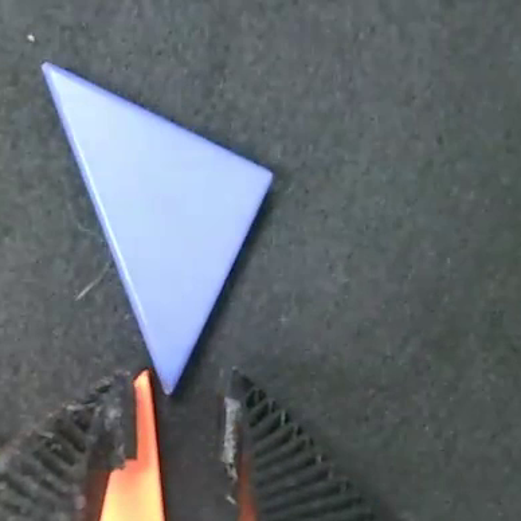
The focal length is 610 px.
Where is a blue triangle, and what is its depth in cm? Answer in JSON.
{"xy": [176, 200], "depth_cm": 12.7}
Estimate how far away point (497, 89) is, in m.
0.134
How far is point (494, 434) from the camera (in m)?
0.147
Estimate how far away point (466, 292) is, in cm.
14.0
